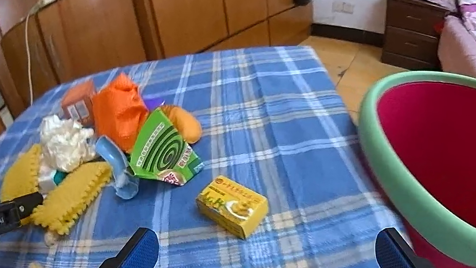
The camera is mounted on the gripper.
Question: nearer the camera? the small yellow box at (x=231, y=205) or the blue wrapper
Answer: small yellow box

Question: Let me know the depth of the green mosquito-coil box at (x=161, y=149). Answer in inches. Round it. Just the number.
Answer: 8

